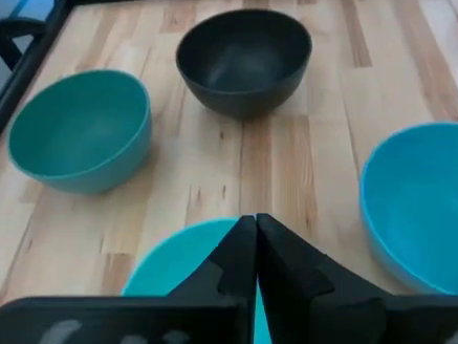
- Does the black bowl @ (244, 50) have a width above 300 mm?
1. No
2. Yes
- 1
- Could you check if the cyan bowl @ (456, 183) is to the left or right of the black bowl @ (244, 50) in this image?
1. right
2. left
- 1
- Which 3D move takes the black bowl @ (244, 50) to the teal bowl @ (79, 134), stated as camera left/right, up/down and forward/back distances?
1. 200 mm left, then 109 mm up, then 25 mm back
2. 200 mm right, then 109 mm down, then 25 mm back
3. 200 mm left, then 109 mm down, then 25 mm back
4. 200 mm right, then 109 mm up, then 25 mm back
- 3
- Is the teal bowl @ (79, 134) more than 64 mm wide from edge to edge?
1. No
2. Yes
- 2
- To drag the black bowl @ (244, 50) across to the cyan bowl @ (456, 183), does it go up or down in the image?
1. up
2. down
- 2
